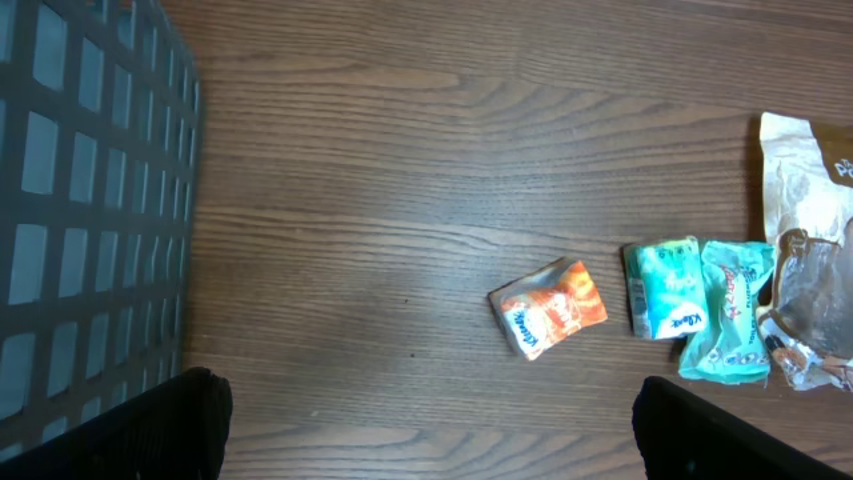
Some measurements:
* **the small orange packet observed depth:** 0.316 m
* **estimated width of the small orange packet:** 0.077 m
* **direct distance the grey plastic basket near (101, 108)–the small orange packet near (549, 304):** 0.282 m
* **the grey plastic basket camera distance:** 0.175 m
